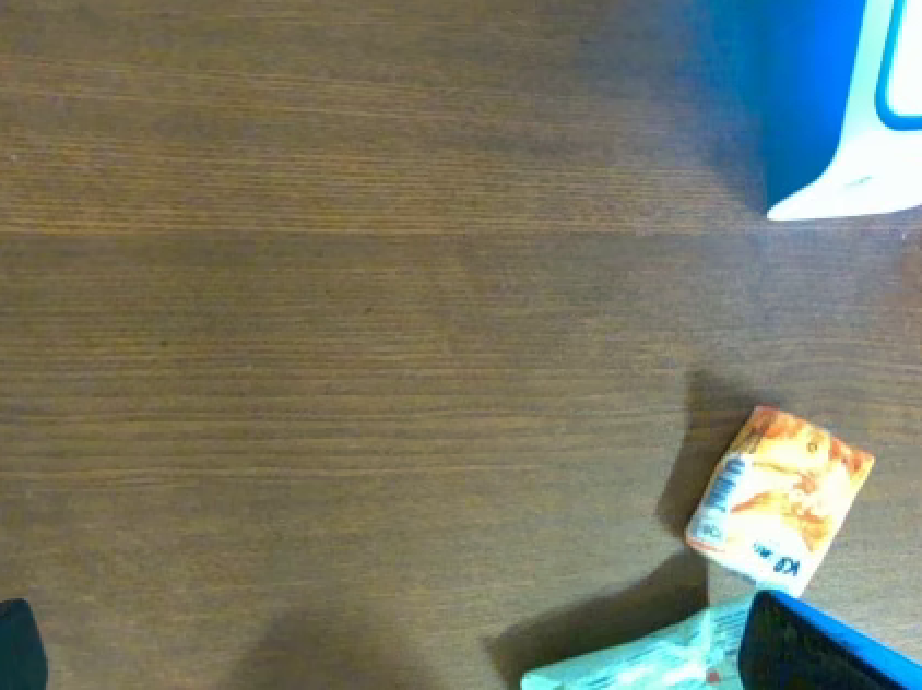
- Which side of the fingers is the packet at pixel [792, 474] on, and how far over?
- Measured left/right from the fingertips, the packet at pixel [792, 474] sits 0.178 m to the right.
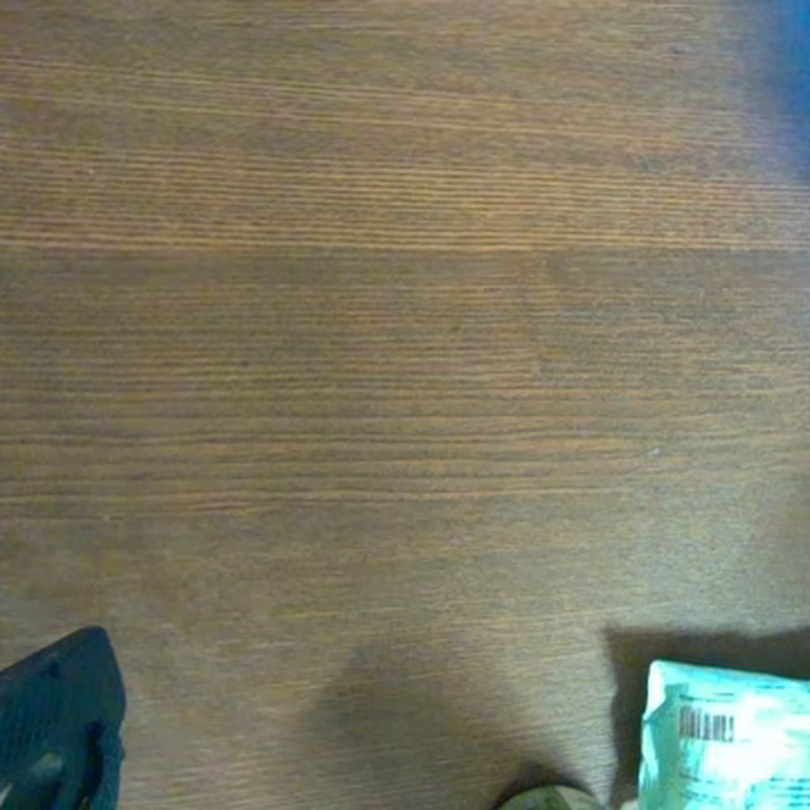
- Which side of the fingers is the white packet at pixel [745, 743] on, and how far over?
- Measured left/right from the fingertips, the white packet at pixel [745, 743] sits 0.110 m to the right.
